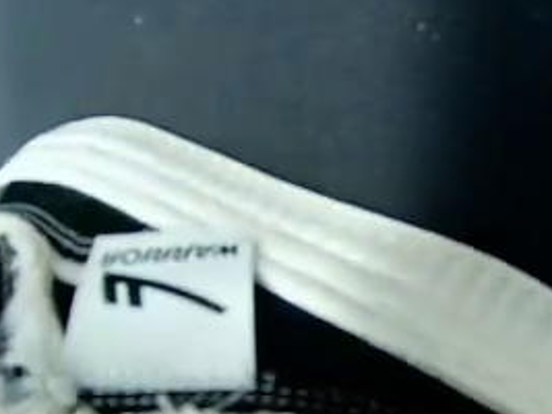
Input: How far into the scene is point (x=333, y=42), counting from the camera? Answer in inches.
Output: 3.6 inches
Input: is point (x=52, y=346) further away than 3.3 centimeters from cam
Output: Yes
